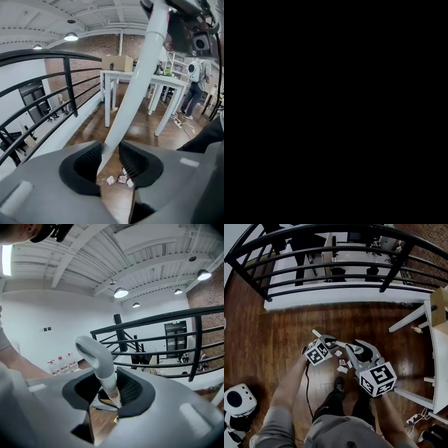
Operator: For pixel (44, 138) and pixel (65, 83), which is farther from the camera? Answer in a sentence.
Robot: Checking pixel (44, 138) against pixel (65, 83), the farther from the camera turns out to be pixel (65, 83).
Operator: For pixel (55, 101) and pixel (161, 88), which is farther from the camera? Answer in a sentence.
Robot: Checking pixel (55, 101) against pixel (161, 88), the farther from the camera turns out to be pixel (55, 101).
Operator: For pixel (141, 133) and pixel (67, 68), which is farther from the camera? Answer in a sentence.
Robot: Checking pixel (141, 133) against pixel (67, 68), the farther from the camera turns out to be pixel (141, 133).
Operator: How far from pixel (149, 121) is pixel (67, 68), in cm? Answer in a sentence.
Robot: Measured point to point, pixel (67, 68) and pixel (149, 121) are 143.4 cm apart.
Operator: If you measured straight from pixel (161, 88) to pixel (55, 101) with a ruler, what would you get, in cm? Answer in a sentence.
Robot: The Euclidean distance from pixel (161, 88) to pixel (55, 101) measures 646.3 cm.
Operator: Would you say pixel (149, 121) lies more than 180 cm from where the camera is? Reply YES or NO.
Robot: NO
